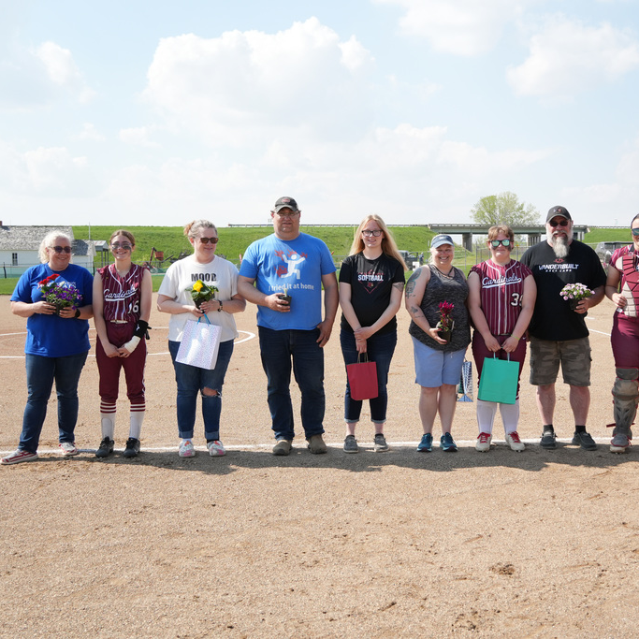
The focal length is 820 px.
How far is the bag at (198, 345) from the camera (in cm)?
574.0
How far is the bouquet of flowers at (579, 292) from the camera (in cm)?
595.0
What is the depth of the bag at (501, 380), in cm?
594.0
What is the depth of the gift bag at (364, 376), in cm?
592.0
